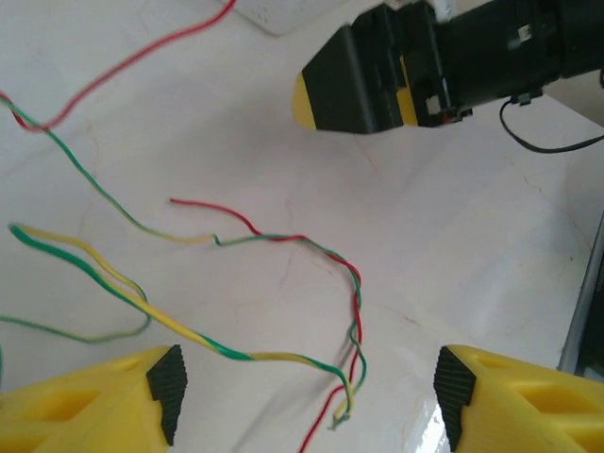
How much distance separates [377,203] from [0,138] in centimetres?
33.6

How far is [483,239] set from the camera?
1.177 ft

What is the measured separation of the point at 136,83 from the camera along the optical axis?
376 millimetres

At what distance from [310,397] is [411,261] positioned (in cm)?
14.6

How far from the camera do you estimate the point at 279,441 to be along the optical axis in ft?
0.78

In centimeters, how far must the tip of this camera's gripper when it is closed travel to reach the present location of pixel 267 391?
17.7

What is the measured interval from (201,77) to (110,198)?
175mm

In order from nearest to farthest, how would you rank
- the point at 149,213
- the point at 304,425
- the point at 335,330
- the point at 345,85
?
the point at 345,85, the point at 304,425, the point at 335,330, the point at 149,213

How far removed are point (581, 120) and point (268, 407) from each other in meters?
0.55

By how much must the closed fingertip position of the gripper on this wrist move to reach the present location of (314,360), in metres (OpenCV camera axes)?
(0.007, 0.062, 0.172)

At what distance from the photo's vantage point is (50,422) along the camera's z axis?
0.06 m

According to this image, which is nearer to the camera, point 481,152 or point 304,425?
point 304,425

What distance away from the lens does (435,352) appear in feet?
0.95

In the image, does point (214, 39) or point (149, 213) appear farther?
point (214, 39)

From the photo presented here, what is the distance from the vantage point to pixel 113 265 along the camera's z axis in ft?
0.90

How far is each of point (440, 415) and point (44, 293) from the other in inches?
11.50

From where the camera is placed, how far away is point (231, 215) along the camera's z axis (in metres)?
0.32

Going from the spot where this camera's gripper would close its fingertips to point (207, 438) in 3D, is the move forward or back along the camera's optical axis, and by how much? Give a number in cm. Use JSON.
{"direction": "forward", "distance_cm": 13.7}

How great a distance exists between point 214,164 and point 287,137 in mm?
82

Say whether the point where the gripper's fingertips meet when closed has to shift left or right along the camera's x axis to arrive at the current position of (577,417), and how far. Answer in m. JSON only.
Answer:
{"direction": "right", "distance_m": 0.042}

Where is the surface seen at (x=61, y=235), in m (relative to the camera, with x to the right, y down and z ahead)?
(-0.183, 0.007, 0.279)

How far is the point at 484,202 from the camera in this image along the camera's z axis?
1.263 feet

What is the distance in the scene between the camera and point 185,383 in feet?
0.32

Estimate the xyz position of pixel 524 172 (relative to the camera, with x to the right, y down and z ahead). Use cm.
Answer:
(25.5, -6.2, 42.3)

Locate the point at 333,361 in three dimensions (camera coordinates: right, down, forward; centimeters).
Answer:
(2.3, 9.9, 27.0)

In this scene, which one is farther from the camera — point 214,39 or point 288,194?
point 214,39

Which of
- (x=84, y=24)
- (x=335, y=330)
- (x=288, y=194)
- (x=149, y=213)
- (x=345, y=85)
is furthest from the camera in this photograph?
(x=84, y=24)
